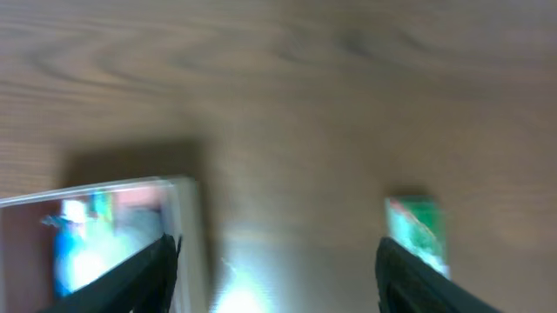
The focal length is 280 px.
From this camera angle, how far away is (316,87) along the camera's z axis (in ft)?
1.23

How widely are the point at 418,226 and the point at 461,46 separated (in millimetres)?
249

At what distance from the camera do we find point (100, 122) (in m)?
0.38

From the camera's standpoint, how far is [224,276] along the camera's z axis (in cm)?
36.5

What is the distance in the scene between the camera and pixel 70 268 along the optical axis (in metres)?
0.35

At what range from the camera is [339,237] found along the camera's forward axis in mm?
366

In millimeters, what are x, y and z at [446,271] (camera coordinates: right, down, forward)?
(221, 151, 363)

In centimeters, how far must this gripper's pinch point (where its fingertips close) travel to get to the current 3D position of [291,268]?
29.3

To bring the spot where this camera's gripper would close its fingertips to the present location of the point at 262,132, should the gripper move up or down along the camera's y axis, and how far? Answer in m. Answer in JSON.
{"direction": "up", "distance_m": 0.065}

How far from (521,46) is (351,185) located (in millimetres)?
298

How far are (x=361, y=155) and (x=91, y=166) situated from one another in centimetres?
35.7

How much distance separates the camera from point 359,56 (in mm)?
377

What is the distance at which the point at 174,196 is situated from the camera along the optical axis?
0.29 meters

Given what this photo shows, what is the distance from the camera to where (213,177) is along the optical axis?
0.37 metres

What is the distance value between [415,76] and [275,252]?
0.30m

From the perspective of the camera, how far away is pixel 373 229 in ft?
1.20

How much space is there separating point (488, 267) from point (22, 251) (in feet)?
1.85

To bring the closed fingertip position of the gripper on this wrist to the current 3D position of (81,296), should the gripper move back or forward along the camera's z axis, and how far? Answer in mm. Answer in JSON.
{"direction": "back", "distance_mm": 38}

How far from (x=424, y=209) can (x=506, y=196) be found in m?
0.13

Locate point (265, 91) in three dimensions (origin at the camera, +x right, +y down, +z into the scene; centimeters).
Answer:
(-1.3, -8.4, 37.6)

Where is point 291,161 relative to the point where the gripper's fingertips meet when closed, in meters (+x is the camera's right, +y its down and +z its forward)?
(0.020, -0.027, 0.276)

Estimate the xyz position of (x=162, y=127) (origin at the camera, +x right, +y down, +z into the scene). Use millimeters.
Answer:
(-151, -37, 374)
